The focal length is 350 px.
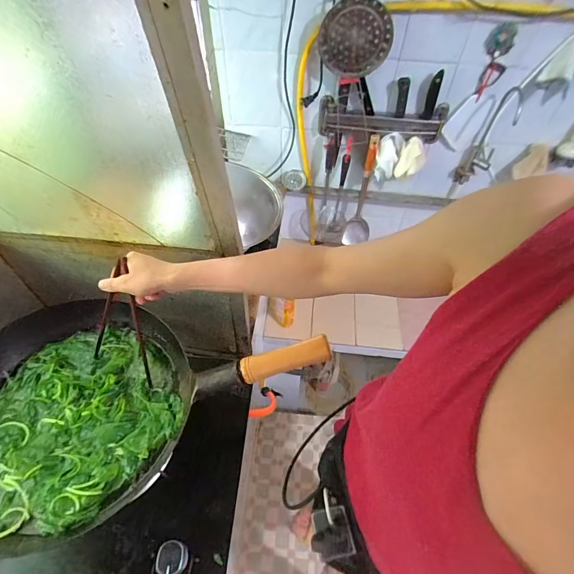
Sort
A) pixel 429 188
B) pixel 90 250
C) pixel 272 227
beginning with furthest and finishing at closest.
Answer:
pixel 429 188 → pixel 272 227 → pixel 90 250

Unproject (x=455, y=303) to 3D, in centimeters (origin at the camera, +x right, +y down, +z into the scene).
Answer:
(12.4, 1.2, 25.7)

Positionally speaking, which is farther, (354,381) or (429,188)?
(354,381)

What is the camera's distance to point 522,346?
8.12 inches

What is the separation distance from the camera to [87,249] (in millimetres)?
582

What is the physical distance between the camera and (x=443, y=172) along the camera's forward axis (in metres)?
1.127

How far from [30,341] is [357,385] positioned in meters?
1.449

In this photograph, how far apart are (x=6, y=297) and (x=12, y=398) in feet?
0.701

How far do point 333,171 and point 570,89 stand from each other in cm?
60.1

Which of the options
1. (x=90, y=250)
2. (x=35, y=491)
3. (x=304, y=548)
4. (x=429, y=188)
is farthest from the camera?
(x=429, y=188)

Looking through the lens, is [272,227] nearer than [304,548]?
Yes

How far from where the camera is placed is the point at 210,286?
46.5cm

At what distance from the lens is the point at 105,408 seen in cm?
50.5

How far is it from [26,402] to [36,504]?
0.479ft

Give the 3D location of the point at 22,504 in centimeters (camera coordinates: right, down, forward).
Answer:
(-32.6, 26.9, 43.2)

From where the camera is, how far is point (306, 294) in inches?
17.97

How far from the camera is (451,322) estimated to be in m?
0.258

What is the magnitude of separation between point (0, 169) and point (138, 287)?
0.221 metres

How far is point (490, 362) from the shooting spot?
8.59 inches

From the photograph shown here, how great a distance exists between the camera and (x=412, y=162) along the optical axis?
965mm

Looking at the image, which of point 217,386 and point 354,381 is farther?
point 354,381

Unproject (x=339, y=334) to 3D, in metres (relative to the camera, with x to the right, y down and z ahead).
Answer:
(0.165, 0.151, 1.106)

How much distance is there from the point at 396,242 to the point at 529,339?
0.145m
